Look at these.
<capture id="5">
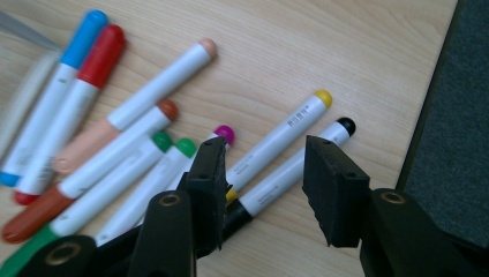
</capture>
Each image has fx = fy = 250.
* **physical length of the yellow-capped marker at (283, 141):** 0.091 m.
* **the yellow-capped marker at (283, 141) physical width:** 0.014 m.
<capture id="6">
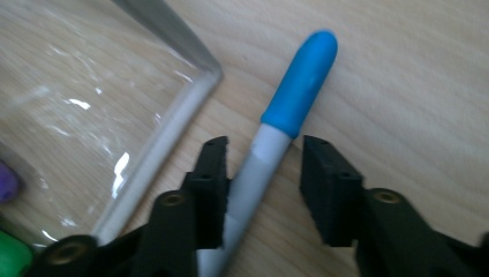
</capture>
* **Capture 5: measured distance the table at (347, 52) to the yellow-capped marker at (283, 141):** 0.084 m.
